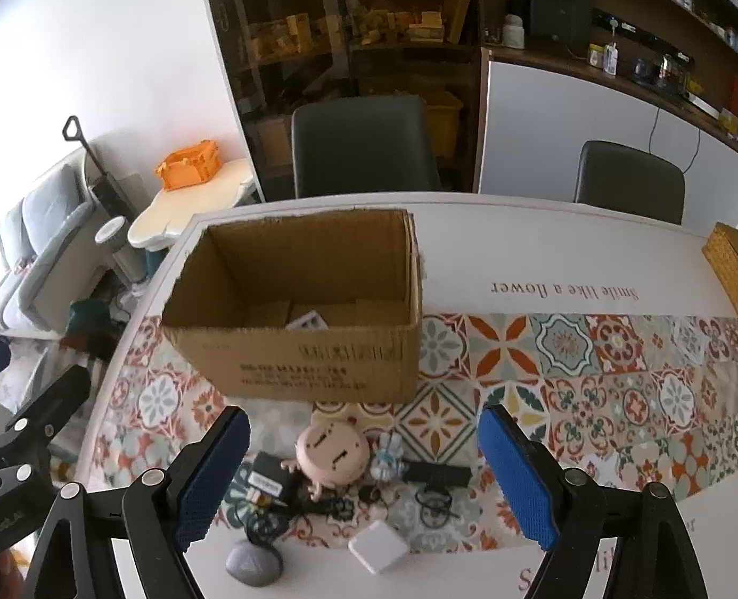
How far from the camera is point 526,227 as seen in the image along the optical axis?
1.756ft

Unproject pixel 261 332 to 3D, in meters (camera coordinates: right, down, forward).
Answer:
(-0.082, 0.024, 0.239)

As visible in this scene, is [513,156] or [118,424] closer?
[118,424]

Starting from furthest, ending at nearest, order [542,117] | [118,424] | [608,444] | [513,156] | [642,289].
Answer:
[513,156]
[542,117]
[642,289]
[118,424]
[608,444]

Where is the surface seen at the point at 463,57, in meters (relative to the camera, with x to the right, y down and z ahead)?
(0.324, -0.839, 0.868)

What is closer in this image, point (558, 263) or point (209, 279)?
point (209, 279)

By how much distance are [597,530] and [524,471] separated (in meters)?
0.03

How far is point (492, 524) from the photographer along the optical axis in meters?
0.25

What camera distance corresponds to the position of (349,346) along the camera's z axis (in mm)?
249

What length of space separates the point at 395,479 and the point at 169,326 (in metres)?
0.26

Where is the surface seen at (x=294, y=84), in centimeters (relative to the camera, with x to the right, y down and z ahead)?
(-26.2, -77.9, 97.4)

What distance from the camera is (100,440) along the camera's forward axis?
0.33 metres

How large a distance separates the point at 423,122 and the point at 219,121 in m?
1.07

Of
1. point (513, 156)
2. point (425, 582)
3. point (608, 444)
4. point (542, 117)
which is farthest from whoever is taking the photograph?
point (513, 156)

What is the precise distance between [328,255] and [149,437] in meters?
0.34

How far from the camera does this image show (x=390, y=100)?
77.7 centimetres

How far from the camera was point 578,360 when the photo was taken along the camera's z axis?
35.7 cm

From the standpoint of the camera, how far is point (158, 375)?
0.40m

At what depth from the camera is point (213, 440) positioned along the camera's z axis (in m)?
0.08

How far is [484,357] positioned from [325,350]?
0.704ft

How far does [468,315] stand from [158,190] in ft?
6.30

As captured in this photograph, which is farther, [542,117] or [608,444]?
[542,117]

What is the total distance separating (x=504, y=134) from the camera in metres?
0.89
